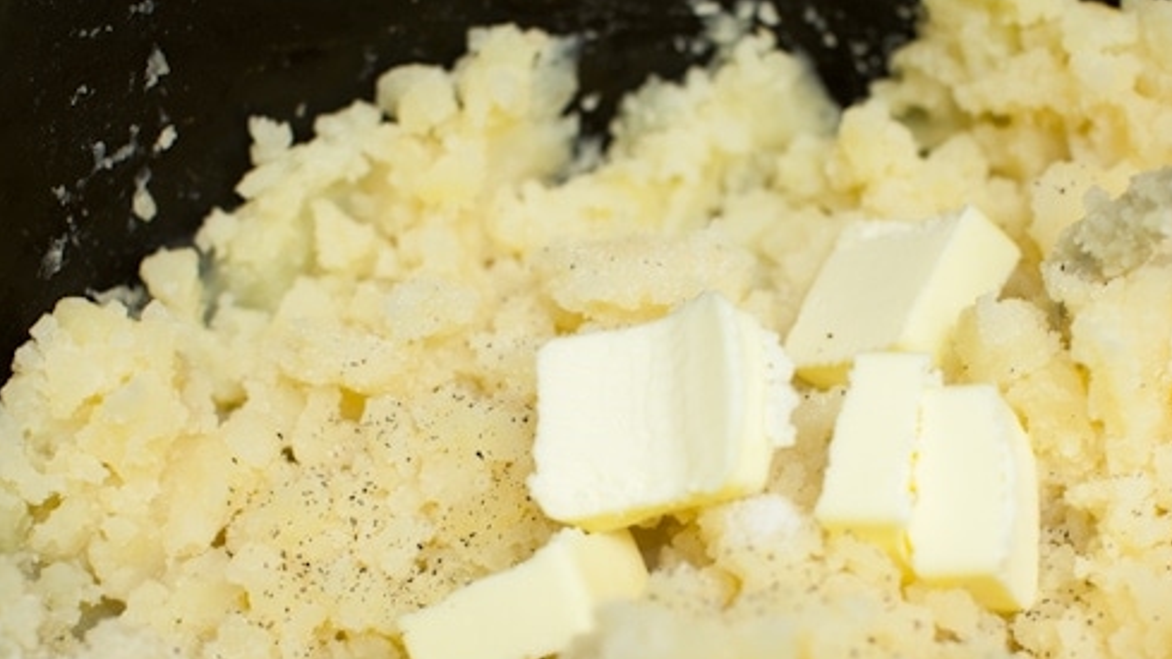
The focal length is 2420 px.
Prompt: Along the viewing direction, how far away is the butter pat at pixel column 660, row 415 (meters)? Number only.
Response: 0.326

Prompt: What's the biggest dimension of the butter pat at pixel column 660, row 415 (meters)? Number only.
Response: 0.038

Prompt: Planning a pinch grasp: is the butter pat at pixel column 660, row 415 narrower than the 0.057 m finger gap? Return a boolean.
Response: True

